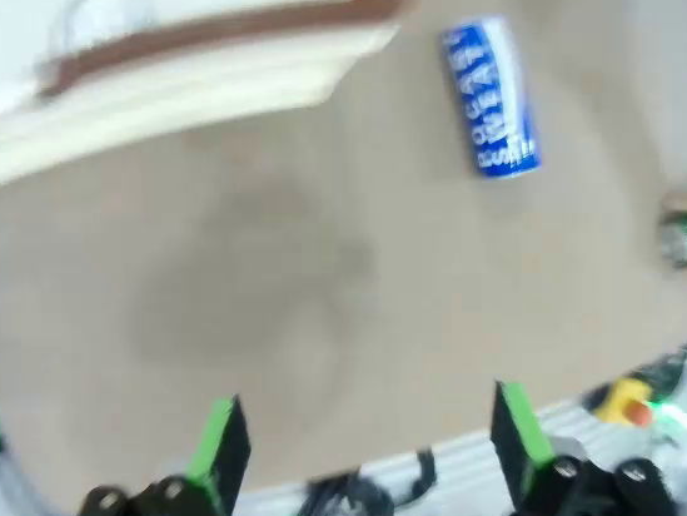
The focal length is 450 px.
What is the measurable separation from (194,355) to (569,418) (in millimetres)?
590

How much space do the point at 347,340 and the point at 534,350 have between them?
0.660 feet

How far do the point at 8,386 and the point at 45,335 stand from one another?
0.247ft

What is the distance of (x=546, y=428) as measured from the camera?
2.066ft

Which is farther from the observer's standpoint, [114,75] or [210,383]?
[210,383]

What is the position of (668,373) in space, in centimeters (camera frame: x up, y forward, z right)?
(-20.1, 65.1, 58.8)

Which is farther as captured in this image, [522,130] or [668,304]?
[668,304]

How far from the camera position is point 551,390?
0.450 meters

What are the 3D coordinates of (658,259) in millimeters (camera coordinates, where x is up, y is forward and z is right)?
(2, 454, 379)

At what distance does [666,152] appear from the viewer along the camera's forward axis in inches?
17.01

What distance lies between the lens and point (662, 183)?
0.438m

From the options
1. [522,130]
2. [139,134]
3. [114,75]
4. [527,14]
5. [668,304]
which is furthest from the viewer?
[668,304]

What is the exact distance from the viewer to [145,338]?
1.171 feet

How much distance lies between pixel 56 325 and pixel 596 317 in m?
0.541

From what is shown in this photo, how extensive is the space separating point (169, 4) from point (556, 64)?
357 millimetres

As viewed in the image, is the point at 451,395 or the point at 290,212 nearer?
the point at 290,212

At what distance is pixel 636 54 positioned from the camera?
1.322ft

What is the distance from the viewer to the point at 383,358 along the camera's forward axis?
40.2cm

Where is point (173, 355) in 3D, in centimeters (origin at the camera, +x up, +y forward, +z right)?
(-8.2, 36.4, -14.6)

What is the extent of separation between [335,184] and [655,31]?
0.436 m

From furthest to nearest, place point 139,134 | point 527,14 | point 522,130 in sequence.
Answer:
point 527,14
point 522,130
point 139,134

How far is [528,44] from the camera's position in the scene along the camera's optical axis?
378 mm

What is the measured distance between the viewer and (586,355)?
452 millimetres
